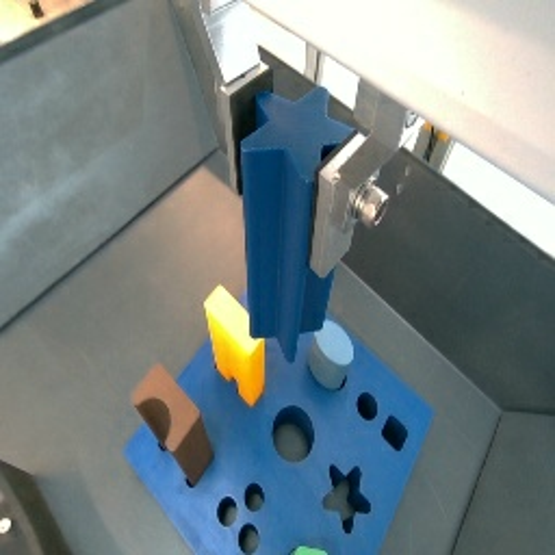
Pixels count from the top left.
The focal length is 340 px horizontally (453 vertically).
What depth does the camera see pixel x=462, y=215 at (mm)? Roughly 358 mm.
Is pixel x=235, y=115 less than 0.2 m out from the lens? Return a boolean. true
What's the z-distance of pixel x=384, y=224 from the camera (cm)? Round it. Depth: 43 cm.
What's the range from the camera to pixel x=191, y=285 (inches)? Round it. Looks like 19 in.
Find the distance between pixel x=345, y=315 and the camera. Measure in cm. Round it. That's 46 cm.
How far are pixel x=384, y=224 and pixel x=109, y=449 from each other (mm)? My estimate is 382 mm.
